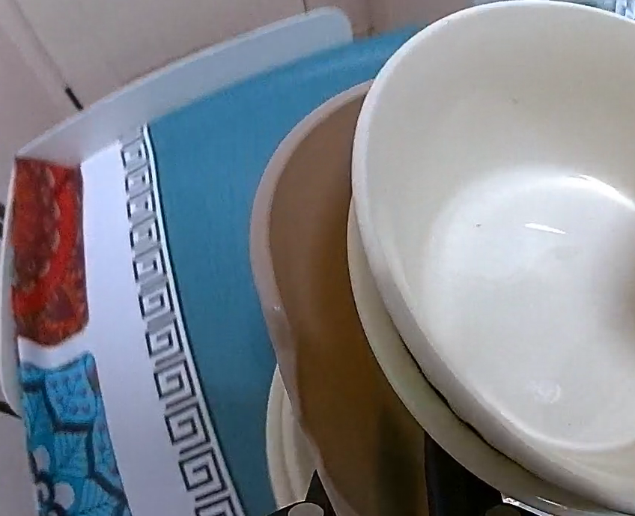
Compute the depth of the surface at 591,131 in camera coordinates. 10.8 centimetres
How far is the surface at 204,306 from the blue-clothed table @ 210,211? 6.4 centimetres
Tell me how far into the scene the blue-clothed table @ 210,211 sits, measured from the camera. 28.3 centimetres
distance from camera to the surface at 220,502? 19.5 centimetres
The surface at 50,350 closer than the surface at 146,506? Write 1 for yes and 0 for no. 0
